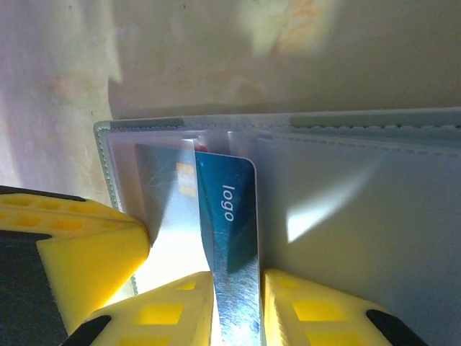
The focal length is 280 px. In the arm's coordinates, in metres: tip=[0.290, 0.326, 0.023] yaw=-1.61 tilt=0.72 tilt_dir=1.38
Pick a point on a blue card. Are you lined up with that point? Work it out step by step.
Blue card: at (227, 216)
Going straight down, the gripper lands at: (237, 283)
Offset right in the image ≈ -0.002 m
Offset up in the image ≈ 0.025 m
Image right, in the arm's axes = (cos(yaw), sin(yaw)) = (cos(-1.61), sin(-1.61)) = (-0.039, -0.999)
Image up, in the arm's axes = (-sin(yaw), cos(yaw)) = (0.999, -0.039)
Move = offset right * image right + offset up * image up = -0.002 * (-0.039, -0.999) + 0.025 * (0.999, -0.039) = (0.025, 0.001) m
Goal = tip + move = (0.290, 0.326) + (0.025, 0.001) = (0.315, 0.327) m
Length of the move = sqrt(0.025^2 + 0.001^2) = 0.025 m
Lined up (within 0.02 m)? 0.025 >= 0.02, so no
